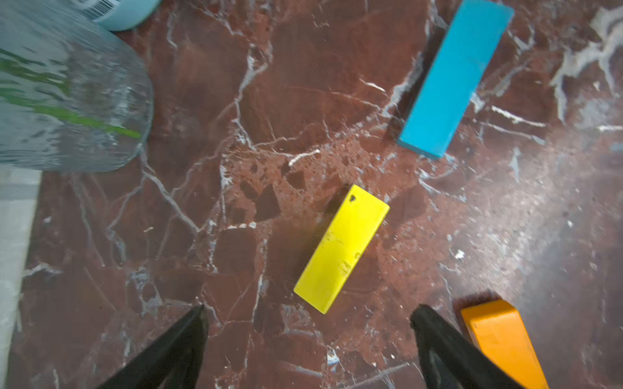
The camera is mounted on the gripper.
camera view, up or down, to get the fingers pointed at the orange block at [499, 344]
down
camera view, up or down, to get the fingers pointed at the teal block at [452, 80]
up
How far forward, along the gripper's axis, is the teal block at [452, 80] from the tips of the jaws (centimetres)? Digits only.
9.0
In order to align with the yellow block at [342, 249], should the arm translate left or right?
right
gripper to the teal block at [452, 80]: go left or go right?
right
